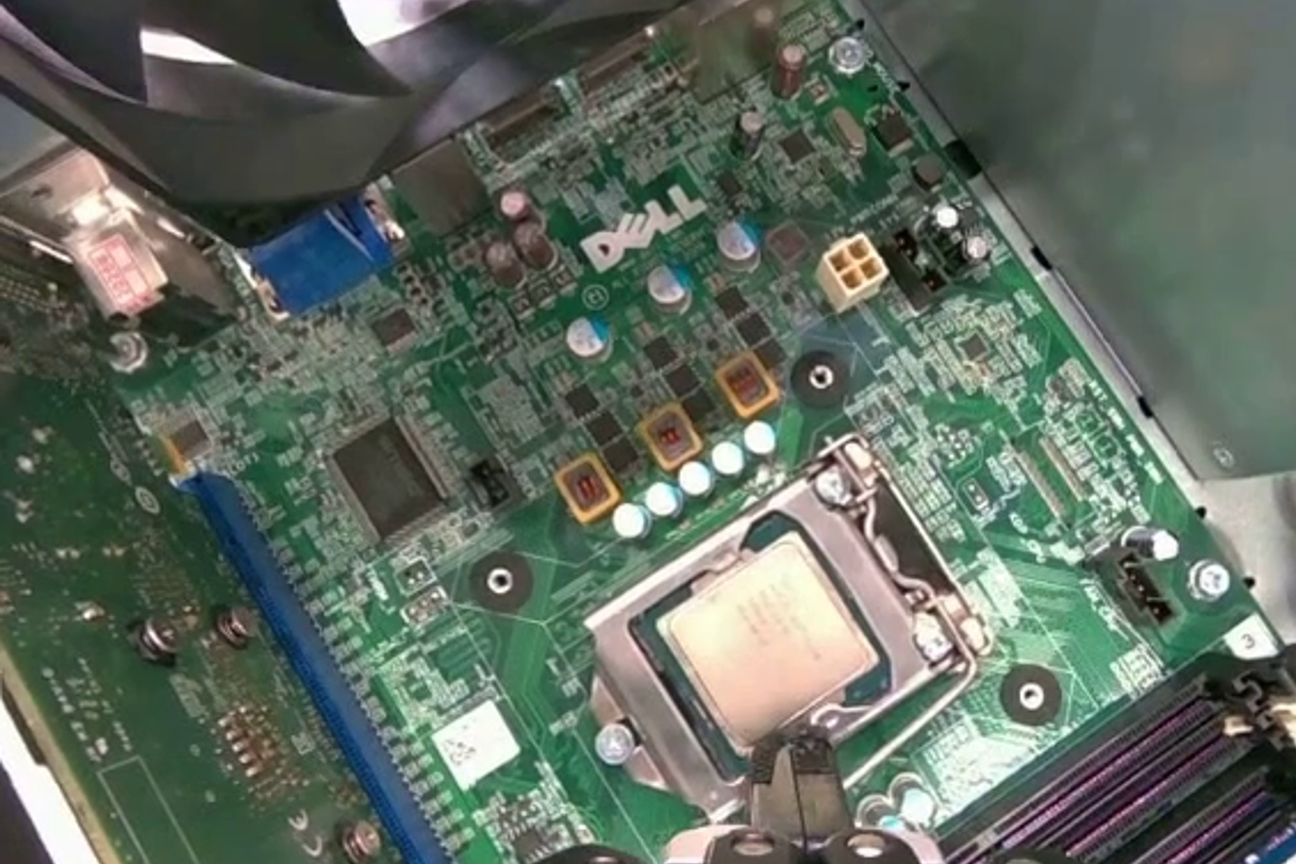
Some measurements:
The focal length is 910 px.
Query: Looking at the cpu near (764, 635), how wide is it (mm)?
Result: 32 mm
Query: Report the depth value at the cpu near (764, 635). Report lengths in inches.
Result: 6.8 in
